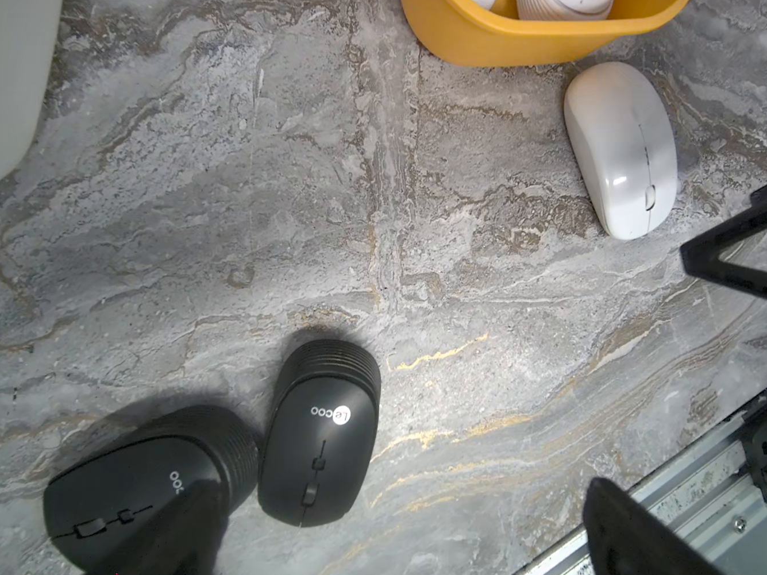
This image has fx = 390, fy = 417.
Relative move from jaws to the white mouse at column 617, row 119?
13.0 cm right, 6.8 cm up, 19.4 cm forward
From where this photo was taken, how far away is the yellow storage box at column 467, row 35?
19.4 cm
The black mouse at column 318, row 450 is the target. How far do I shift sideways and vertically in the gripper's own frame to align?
4.5 cm left, 7.1 cm down
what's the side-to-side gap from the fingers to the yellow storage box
3.1 cm right
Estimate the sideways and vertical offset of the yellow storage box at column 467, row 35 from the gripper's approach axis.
3.1 cm right, 10.7 cm up
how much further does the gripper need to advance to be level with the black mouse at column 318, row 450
8.0 cm
